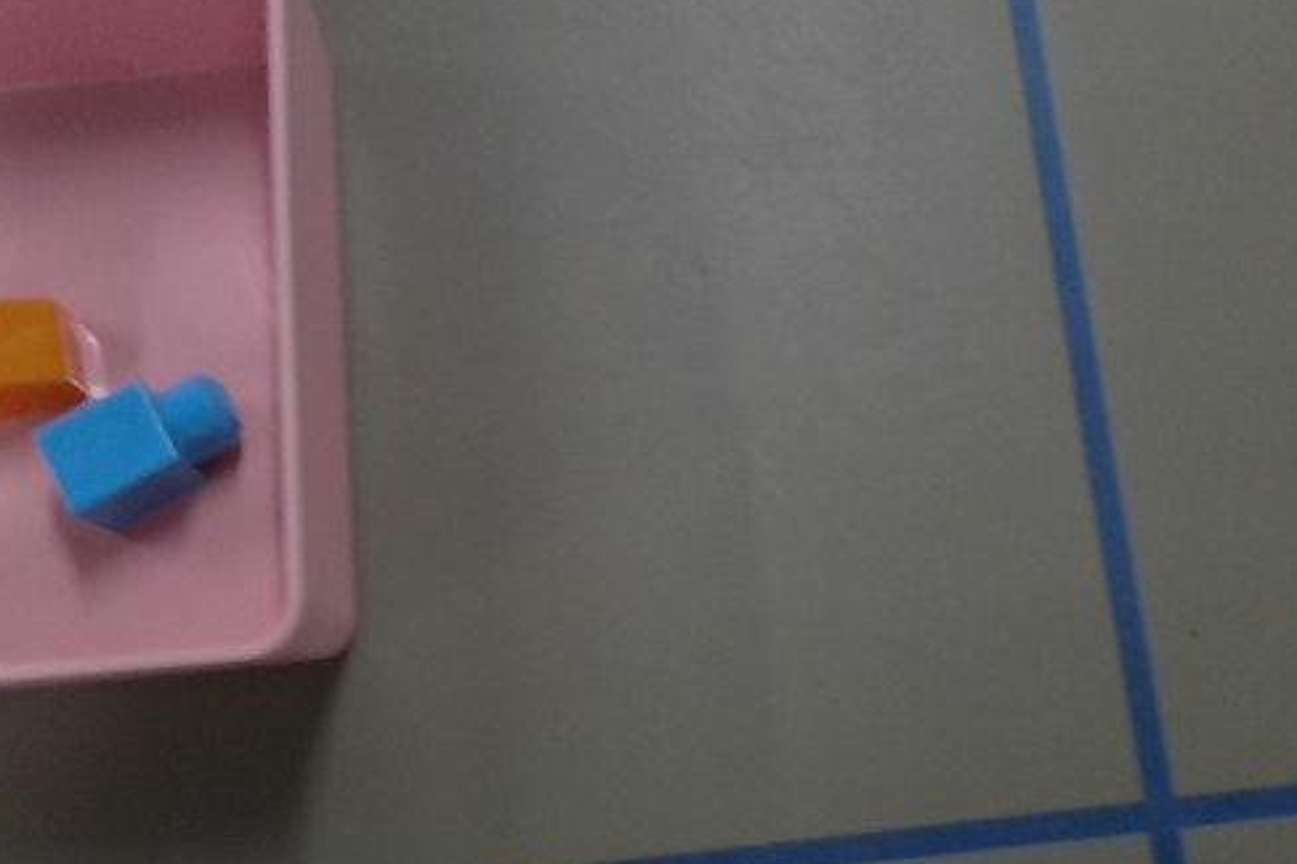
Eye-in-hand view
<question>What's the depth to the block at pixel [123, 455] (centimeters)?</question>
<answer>Close to 39.4 cm.</answer>
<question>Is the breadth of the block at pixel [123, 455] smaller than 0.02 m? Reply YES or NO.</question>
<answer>NO</answer>
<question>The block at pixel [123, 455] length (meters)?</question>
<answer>I'd put the block at pixel [123, 455] at 0.060 m.</answer>
